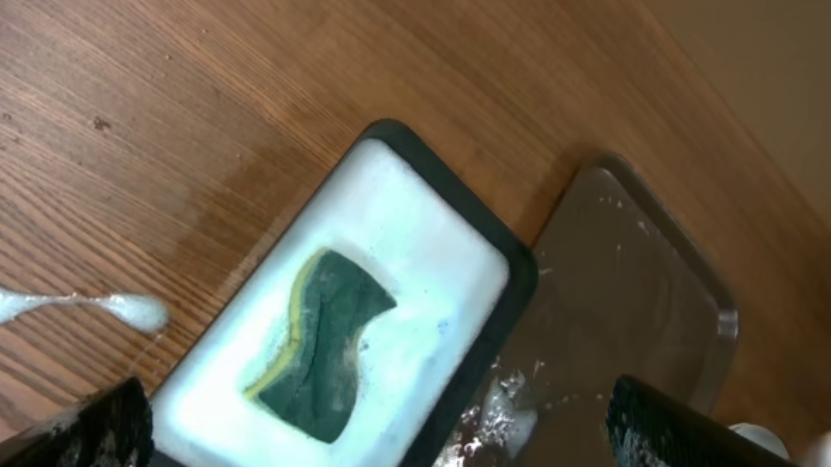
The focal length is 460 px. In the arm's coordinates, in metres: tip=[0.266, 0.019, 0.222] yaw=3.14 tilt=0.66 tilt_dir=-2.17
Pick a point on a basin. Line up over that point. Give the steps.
Basin: at (450, 232)
Going straight down, the gripper lands at: (240, 311)
Gap right in the image ≈ 0.164 m
Gap up in the image ≈ 0.060 m
Image right, in the arm's axes = (cos(yaw), sin(yaw)) = (cos(3.14), sin(3.14)) = (-1.000, 0.002)
Image up, in the arm's axes = (-sin(yaw), cos(yaw)) = (-0.002, -1.000)
Move = gap right × image right + gap up × image up = 0.164 × (-1.000, 0.002) + 0.060 × (-0.002, -1.000) = (-0.164, -0.060) m
Target = tip + move = (0.266, 0.019) + (-0.164, -0.060) = (0.102, -0.041) m
Distance to move = √((-0.164)² + (-0.060)²) = 0.175 m
Already lined up (within 0.02 m)? 0.175 ≥ 0.02, so no
